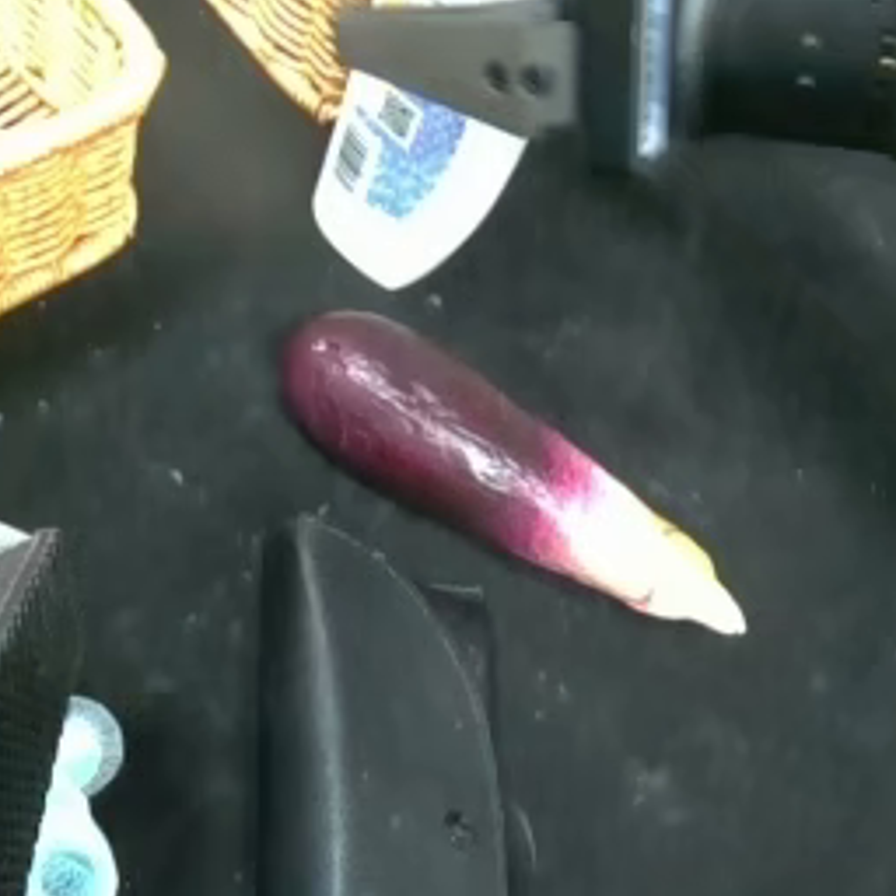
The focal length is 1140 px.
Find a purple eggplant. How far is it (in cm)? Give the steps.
Location: (397, 407)
Endpoints: (289, 344), (743, 628)
Size in pixels = sqrt((743 - 289)**2 + (628 - 344)**2) = 536 px
Real size ~ 17.6 cm
Distance from the camera = focal length * real size / size in pixels = 1140 * 17.6 / 536 = 37.4 cm
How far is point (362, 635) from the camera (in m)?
0.30
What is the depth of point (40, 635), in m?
0.11
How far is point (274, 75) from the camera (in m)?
0.42
